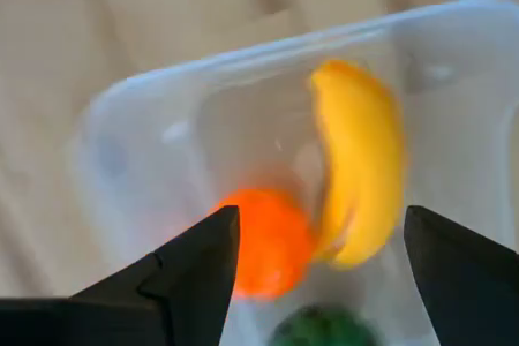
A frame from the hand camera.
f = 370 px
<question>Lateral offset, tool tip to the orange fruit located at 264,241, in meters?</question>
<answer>Left 0.023 meters</answer>
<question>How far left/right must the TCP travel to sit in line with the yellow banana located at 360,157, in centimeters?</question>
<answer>Right 1.5 centimeters</answer>
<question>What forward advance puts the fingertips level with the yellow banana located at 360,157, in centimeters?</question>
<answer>Approx. 4.2 centimeters</answer>
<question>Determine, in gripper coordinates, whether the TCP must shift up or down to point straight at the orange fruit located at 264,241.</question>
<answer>Down</answer>
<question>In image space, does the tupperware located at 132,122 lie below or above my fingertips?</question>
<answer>Above</answer>
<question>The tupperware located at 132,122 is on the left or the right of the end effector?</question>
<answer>Left</answer>
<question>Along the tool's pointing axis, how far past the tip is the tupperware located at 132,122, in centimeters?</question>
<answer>Approx. 8.0 centimeters</answer>
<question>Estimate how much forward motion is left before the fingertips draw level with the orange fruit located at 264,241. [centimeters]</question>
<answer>Approx. 3.7 centimeters</answer>
